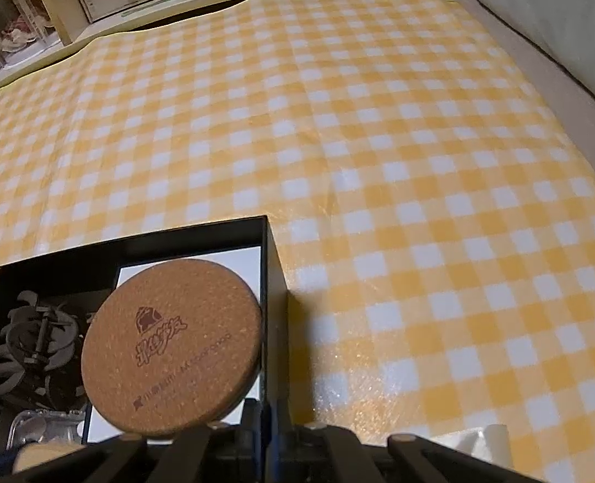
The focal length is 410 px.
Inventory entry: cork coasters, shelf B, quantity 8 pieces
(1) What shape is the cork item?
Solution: The cork item is a flat, round disc.
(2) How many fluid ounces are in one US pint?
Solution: 16 US fluid ounces
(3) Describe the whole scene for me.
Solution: A table is covered with a checked cloth, and a black open container stands on it at the lower left with a cork piece and some dark hair-claw-like items inside. Dark gripper parts show along the bottom edge, and a bit of shelving is visible at the upper left.
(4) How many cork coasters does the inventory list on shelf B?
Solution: The inventory lists 8 pieces.
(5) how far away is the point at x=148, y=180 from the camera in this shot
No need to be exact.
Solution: 34 cm
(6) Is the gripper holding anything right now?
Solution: Nothing that can be seen
